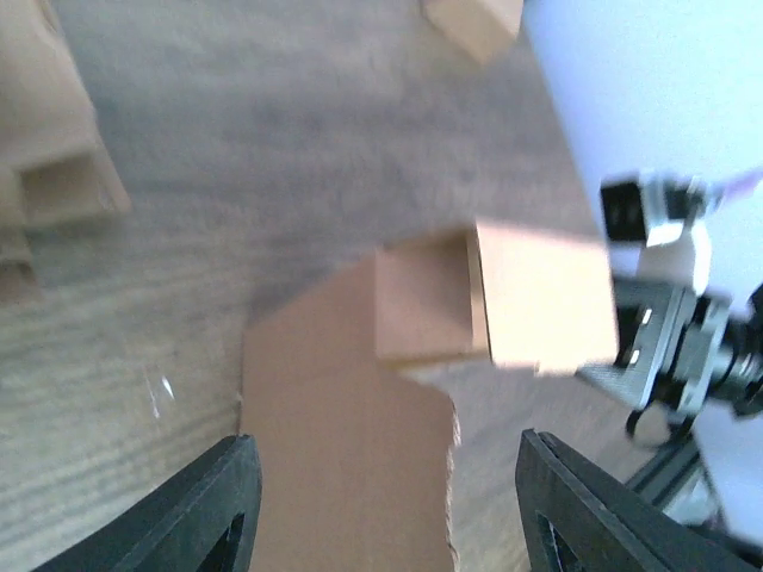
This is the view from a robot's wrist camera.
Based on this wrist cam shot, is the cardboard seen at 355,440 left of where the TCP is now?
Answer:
yes
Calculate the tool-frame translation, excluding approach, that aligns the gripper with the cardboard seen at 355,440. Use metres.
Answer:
Shift 0.013 m left and 0.063 m down.
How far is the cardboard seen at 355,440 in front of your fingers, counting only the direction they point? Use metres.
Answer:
The cardboard seen at 355,440: 0.074 m.
